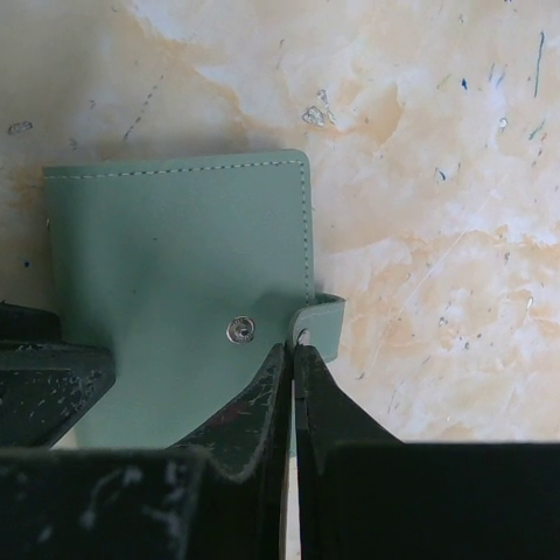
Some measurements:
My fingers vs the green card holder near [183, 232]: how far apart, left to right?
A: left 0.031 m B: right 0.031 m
A: left 0.031 m
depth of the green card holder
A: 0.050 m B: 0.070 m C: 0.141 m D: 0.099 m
C: 0.141 m
